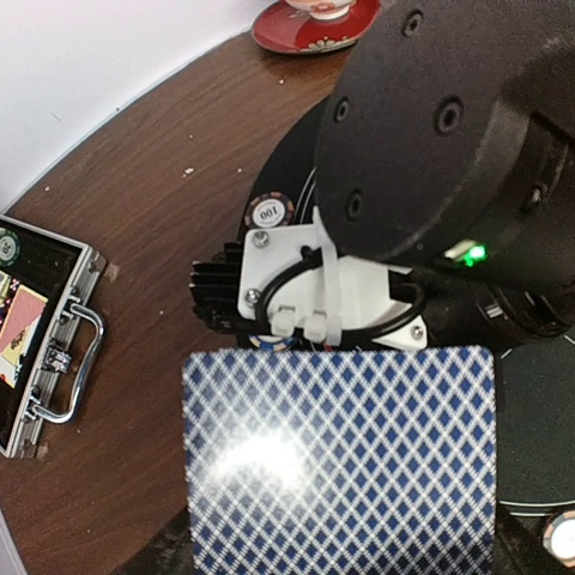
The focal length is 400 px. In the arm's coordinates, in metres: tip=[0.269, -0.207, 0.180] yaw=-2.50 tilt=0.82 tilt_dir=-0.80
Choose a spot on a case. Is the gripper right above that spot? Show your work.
Case: pixel (16, 314)
Going straight down, the gripper lands at: (343, 507)
Error right in the picture ≈ -0.337 m
Error up in the picture ≈ 0.112 m
Picture right, in the arm's axes = (cos(yaw), sin(yaw)) = (cos(-2.50), sin(-2.50)) = (-0.801, -0.598)
Picture up, in the arm's axes = (-sin(yaw), cos(yaw)) = (0.598, -0.801)
Move = error right × picture right + error up × picture up = -0.337 × (-0.801, -0.598) + 0.112 × (0.598, -0.801) = (0.337, 0.112) m
Goal = tip + move = (0.269, -0.207) + (0.337, 0.112) = (0.606, -0.095) m
Distance to move = √(0.337² + 0.112²) = 0.355 m
Lined up (within 0.02 m)? 0.355 ≥ 0.02, so no
